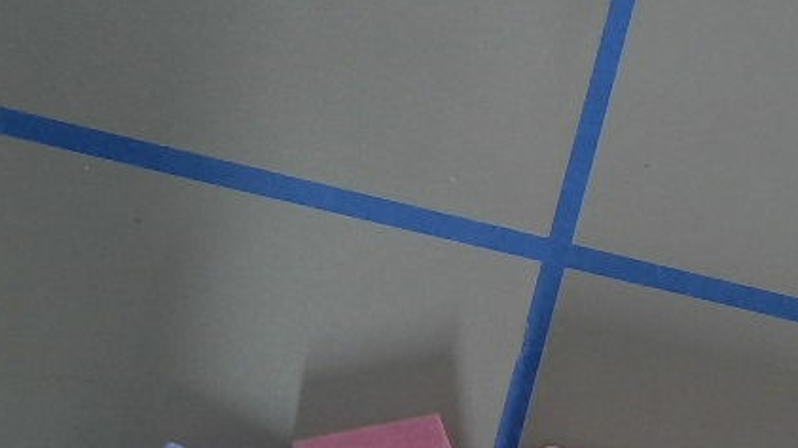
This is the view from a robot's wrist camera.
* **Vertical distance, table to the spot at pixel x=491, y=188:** 0 millimeters
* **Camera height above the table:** 340 millimeters
